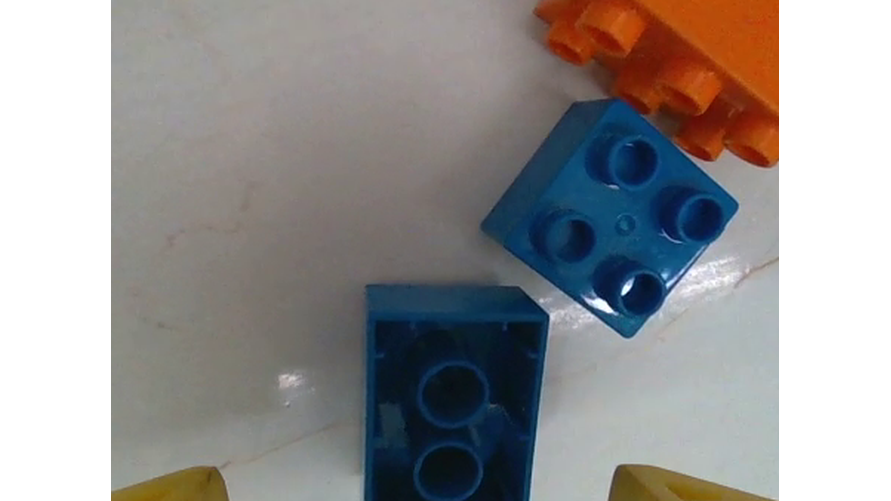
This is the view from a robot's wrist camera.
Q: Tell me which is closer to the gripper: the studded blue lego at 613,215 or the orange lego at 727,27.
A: The studded blue lego.
